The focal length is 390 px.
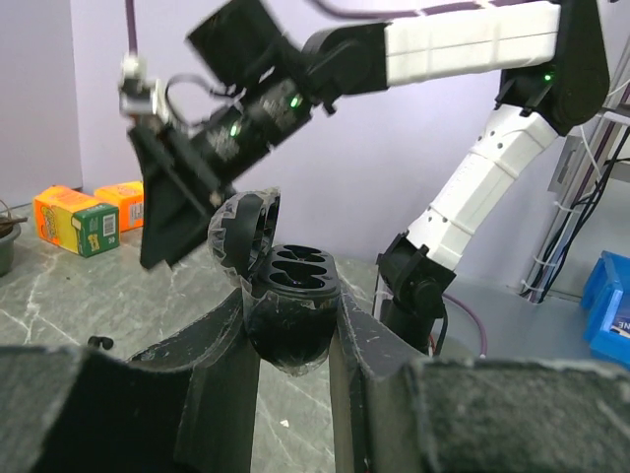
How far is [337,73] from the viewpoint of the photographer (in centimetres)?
31.9

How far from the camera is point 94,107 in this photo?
0.829 metres

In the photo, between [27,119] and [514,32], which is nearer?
[514,32]

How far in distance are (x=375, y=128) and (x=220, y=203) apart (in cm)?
48.1

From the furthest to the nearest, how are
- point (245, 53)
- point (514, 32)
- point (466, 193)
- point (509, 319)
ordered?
1. point (509, 319)
2. point (466, 193)
3. point (514, 32)
4. point (245, 53)

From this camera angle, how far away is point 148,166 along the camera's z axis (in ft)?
1.039

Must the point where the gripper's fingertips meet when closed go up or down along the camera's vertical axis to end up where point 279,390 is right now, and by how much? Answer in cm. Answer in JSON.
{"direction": "down", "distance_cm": 15.3}

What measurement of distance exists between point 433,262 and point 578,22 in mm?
269

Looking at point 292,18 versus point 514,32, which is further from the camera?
point 292,18

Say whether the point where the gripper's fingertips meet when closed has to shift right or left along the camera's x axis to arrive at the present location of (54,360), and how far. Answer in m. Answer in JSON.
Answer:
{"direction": "left", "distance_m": 0.017}

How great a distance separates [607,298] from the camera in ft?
1.902

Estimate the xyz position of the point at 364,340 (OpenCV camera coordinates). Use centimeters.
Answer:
(1.1, 2.3, 8.6)

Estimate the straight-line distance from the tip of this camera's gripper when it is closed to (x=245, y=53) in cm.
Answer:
24.0

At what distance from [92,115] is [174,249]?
68.9cm

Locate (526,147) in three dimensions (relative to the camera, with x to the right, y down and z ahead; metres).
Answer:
(0.228, -0.098, 0.411)

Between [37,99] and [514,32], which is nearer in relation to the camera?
[514,32]

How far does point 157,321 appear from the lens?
19.93 inches

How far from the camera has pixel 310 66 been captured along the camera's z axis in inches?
12.56

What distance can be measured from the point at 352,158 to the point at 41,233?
22.30 inches

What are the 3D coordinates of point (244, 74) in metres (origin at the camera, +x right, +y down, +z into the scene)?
(-0.057, -0.137, 0.319)

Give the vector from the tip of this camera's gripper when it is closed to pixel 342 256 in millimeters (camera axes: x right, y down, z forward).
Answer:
(63, 18, 631)

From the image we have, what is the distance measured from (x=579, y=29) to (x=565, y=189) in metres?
0.391

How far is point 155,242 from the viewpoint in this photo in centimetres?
32.8

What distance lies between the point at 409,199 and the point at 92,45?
28.24 inches

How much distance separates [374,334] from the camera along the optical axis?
9.0cm

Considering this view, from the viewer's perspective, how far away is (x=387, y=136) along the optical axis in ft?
2.369

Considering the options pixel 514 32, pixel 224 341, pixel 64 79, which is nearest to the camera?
pixel 224 341
